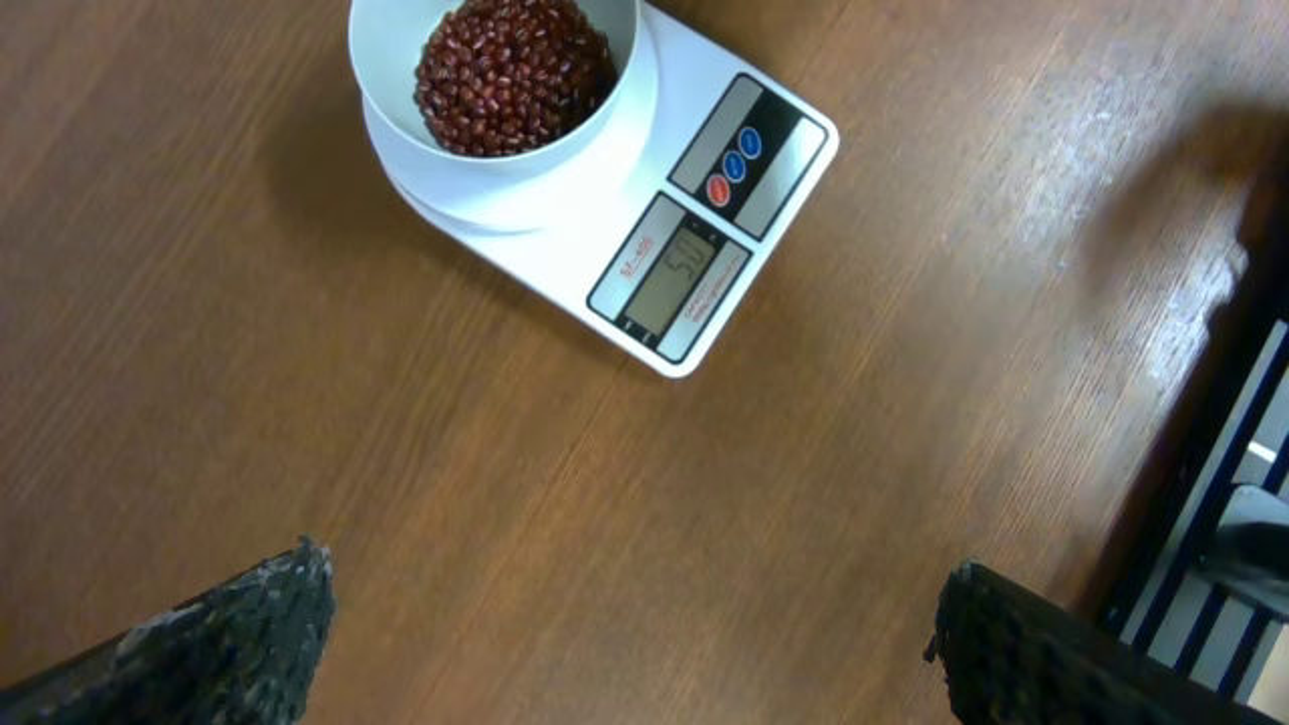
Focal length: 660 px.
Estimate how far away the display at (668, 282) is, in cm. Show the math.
Physical size ≈ 5.2 cm
Opposite edges: (640, 325), (700, 236)
Size in the image = √((700 − 640)² + (325 − 236)²) = 107 px
Distance from the camera = focal length × physical size ÷ size in the image = 660 × 5.2 ÷ 107 = 32.1 cm
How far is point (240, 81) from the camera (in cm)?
36.0
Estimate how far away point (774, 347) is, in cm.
33.2
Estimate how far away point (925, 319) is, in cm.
33.1
